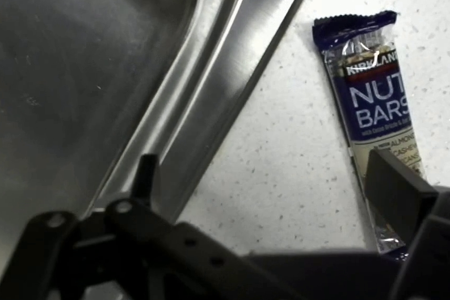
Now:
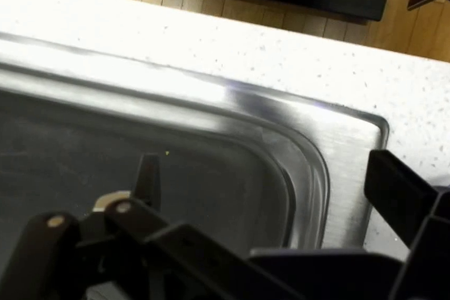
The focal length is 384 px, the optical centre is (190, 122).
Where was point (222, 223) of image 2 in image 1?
[123, 72]
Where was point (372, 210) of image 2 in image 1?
[281, 42]
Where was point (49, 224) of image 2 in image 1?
on the gripper
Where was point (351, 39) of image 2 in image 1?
hidden
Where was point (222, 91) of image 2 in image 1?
out of view
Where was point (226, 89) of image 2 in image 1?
out of view
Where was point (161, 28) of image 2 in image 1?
out of view
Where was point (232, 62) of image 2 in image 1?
out of view
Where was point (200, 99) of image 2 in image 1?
out of view
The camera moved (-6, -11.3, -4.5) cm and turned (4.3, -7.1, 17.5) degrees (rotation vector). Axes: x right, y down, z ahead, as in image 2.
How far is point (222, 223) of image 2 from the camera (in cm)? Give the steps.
In image 1: (123, 72)
Lens distortion: small
Corrected for the turn = (123, 72) rotated by (-4.3, 7.1, -17.5) degrees = (163, 116)
Disparity in y = 116 − 223 = -107 px
Pixels from centre = 116 − 122 = -6 px
Depth = (focal length × move down − pixels from centre × move ahead) / disparity = (384 × (-11.3) − (-6) × (-4.5)) / (-107) = (-4339.2 − 27) / (-107) = -4366.2 / (-107) = 40.8 cm
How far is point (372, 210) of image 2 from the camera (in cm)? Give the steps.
In image 1: (281, 42)
Lens distortion: small
Corrected for the turn = (281, 42) rotated by (-4.3, 7.1, -17.5) degrees = (306, 38)
Disparity in y = 38 − 210 = -172 px
Pixels from centre = 38 − 122 = -84 px
Depth = (focal length × move down − pixels from centre × move ahead) / disparity = (384 × (-11.3) − (-84) × (-4.5)) / (-172) = (-4339.2 − 378) / (-172) = -4717.2 / (-172) = 27.4 cm
